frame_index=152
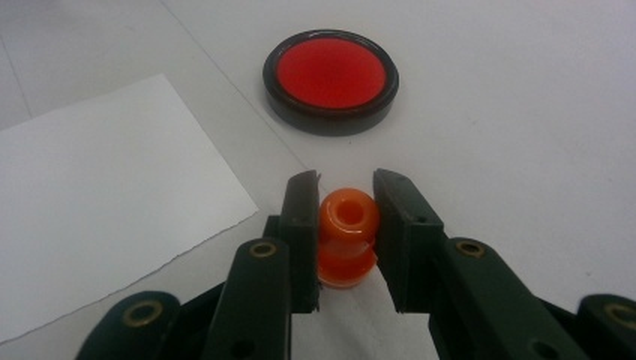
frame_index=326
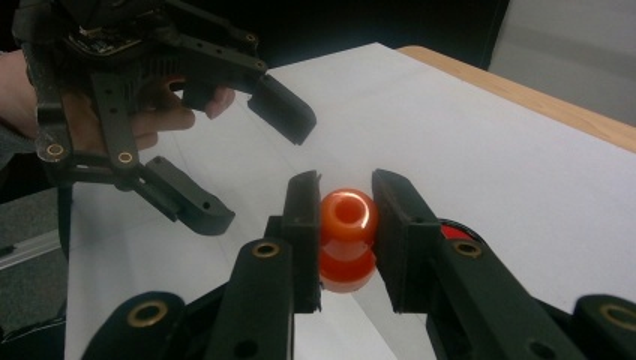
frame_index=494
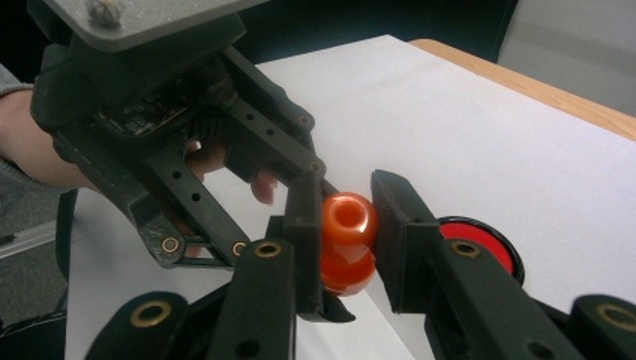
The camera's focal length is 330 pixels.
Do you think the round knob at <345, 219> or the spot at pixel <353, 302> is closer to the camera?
the round knob at <345, 219>
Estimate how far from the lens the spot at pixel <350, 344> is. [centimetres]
~18.7 cm
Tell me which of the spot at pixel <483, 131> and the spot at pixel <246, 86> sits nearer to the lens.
the spot at pixel <246, 86>
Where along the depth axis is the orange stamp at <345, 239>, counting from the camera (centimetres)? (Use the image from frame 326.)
~9.0 cm
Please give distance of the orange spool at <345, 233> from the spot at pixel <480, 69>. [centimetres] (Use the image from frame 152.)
~15.9 cm
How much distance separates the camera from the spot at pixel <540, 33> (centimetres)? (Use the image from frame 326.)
~138.8 cm
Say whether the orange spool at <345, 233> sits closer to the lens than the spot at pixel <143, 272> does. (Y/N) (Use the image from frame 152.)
Y
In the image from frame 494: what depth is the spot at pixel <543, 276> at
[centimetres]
~21.5 cm
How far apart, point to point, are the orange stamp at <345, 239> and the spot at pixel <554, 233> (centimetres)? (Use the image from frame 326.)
~24.2 cm
